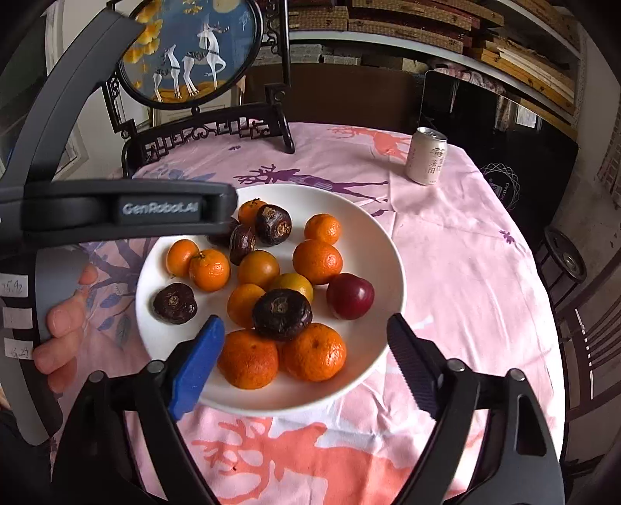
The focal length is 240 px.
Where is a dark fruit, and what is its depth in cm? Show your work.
Location: (281, 312)
Endpoints: (252, 315), (312, 315)
Apparent span = 312 - 252 = 60 px
Actual span ≈ 4.1 cm
Depth = focal length × actual span / apparent span = 240 × 4.1 / 60 = 16.4 cm
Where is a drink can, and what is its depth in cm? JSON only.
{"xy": [427, 146], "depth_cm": 31.5}
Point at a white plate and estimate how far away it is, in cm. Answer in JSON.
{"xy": [369, 253], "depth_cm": 23.5}
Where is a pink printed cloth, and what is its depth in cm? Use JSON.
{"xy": [477, 298], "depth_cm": 20.9}
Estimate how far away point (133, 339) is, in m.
0.183
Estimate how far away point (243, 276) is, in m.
0.208
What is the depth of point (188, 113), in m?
1.044
